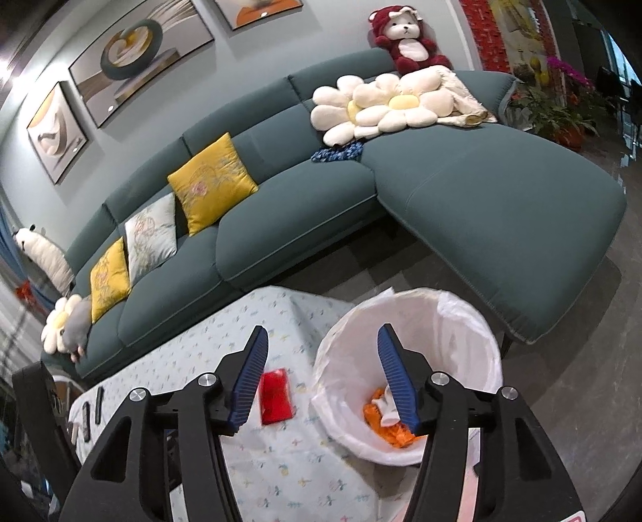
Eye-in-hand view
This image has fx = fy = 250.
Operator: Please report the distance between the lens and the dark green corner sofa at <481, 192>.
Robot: about 53.6 cm
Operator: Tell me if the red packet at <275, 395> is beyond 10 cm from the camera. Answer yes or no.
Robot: yes
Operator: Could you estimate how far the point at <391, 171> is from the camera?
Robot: about 80.0 cm
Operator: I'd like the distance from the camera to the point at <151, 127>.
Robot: about 108.3 cm
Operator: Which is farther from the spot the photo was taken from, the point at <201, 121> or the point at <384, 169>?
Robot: the point at <201, 121>
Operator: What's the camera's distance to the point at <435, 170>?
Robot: about 67.1 cm
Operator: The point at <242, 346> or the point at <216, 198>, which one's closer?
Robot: the point at <242, 346>
